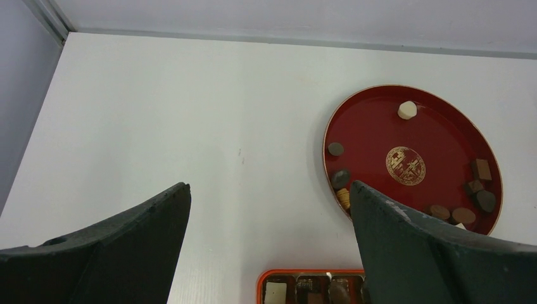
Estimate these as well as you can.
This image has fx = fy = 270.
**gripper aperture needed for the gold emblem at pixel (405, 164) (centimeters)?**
The gold emblem at pixel (405, 164): about 7.1 cm.

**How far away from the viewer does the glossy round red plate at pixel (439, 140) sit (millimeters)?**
It's roughly 489 mm from the lens.

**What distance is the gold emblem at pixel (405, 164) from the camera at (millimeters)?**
It's roughly 463 mm from the lens.

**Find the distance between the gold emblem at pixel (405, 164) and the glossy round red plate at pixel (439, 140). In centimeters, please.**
It comes to 8.9 cm.

